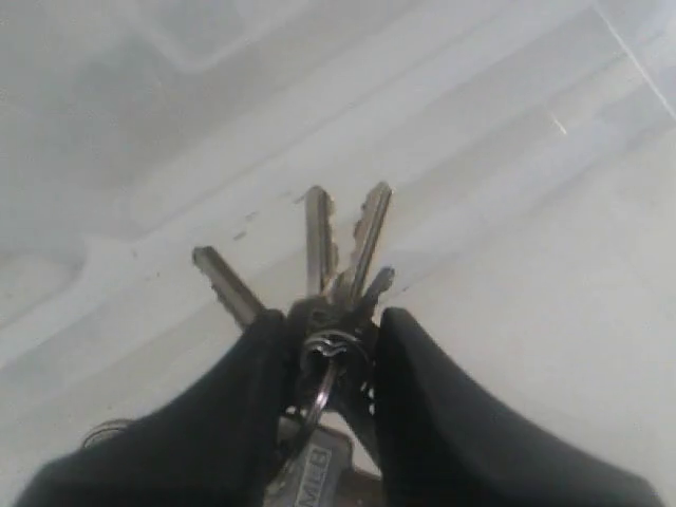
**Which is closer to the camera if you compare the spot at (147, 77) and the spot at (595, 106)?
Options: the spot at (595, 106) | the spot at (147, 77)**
the spot at (595, 106)

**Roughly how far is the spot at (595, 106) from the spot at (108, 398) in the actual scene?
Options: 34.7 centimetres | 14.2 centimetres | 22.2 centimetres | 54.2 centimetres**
22.2 centimetres

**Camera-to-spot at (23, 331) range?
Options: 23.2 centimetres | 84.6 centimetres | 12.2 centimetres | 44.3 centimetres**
23.2 centimetres

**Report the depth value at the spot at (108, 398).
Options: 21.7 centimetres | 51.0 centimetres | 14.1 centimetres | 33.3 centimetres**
21.7 centimetres

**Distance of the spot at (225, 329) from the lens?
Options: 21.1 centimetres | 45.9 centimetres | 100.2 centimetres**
21.1 centimetres

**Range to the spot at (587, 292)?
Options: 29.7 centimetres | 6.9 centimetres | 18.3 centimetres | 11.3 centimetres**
18.3 centimetres

